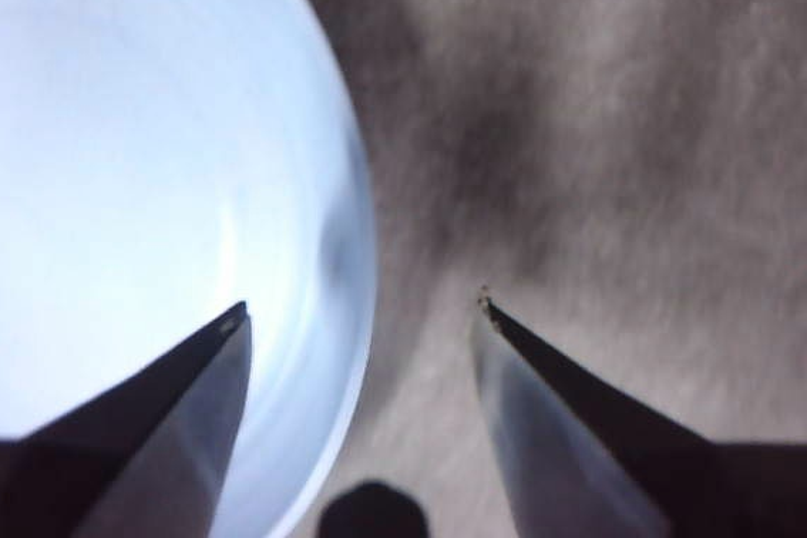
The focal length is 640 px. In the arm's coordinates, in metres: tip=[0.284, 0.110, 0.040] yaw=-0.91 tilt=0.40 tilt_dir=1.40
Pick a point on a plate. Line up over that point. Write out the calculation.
Plate: pixel (131, 154)
Spot straight below the gripper: (378, 336)
Error right in the picture ≈ -0.070 m
Error up in the picture ≈ 0.035 m
Picture right, in the arm's axes = (cos(yaw), sin(yaw)) = (cos(-0.91), sin(-0.91)) = (0.614, -0.790)
Picture up, in the arm's axes = (-sin(yaw), cos(yaw)) = (0.790, 0.614)
Move = error right · picture right + error up · picture up = -0.070 · (0.614, -0.790) + 0.035 · (0.790, 0.614) = (-0.015, 0.077) m
Goal = tip + move = (0.284, 0.110) + (-0.015, 0.077) = (0.269, 0.187) m
Length of the move = √((-0.015)² + 0.077²) = 0.078 m
Lined up already (within 0.02 m)? 0.078 ≥ 0.02, so no
